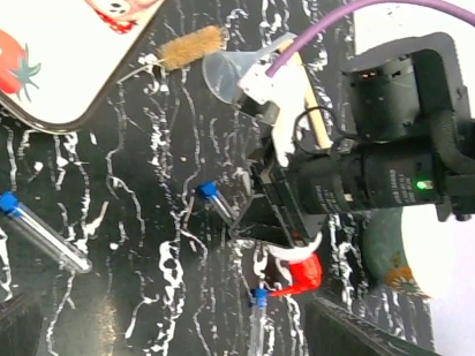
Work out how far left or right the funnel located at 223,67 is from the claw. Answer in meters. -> right: 0.048 m
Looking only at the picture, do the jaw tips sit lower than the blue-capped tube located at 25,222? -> yes
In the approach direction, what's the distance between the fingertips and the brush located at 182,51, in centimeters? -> 35.8 cm
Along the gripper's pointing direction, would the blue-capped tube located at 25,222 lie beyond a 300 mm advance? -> no
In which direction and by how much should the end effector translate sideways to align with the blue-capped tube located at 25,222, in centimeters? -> left: 11.5 cm
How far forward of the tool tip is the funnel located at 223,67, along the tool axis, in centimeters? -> 40.7 cm
